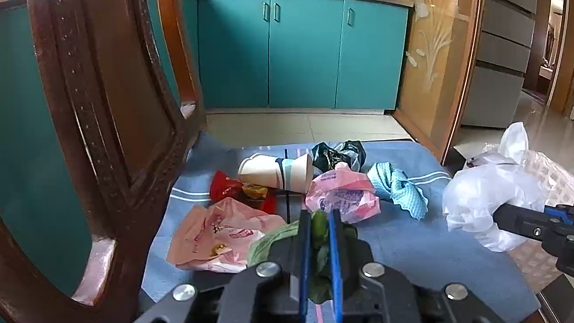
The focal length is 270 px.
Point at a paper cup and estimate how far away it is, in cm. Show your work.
Pixel: (291, 175)
Edge pixels: (238, 172), (312, 173)
Size in pixels = √((312 - 238)² + (173 - 172)²) = 74 px
True size ≈ 9.7 cm
Distance = focal length · true size / size in pixels = 270 · 9.7 / 74 = 35.4 cm
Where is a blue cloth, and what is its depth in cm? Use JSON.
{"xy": [390, 182], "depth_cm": 34.9}
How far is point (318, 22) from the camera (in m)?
1.43
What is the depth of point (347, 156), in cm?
36.9
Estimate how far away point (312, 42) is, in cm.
148.5
